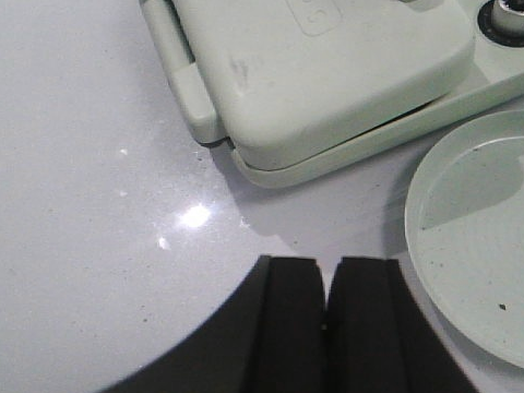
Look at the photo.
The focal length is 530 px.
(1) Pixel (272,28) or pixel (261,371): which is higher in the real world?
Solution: pixel (261,371)
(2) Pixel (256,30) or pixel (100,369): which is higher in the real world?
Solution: pixel (256,30)
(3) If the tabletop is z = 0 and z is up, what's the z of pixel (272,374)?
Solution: 26.4 cm
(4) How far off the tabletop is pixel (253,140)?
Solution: 8.9 cm
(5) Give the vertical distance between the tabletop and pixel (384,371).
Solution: 26.4 cm
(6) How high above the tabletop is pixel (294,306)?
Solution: 25.1 cm
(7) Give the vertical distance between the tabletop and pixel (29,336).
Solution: 0.0 cm
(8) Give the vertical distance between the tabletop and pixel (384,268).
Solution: 24.0 cm
